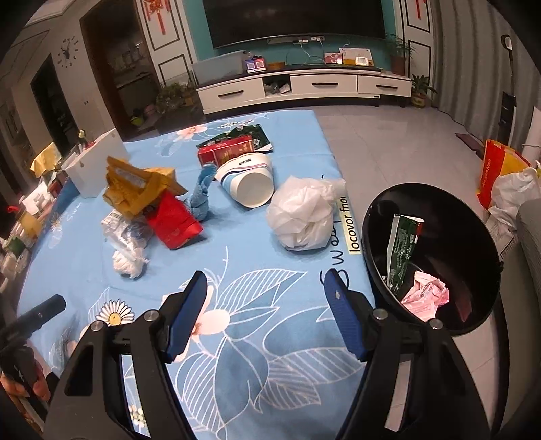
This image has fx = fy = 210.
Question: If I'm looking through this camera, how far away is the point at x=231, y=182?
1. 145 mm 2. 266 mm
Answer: 2. 266 mm

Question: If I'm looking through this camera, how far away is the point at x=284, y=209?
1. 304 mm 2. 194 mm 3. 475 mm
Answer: 2. 194 mm

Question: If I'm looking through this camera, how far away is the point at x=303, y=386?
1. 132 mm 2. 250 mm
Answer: 1. 132 mm

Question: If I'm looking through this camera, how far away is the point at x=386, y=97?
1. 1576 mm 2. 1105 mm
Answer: 1. 1576 mm

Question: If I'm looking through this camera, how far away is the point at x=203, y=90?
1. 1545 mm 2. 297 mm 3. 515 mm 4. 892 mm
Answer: 1. 1545 mm

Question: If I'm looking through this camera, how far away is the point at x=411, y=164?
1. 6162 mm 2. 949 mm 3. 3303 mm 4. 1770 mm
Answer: 2. 949 mm

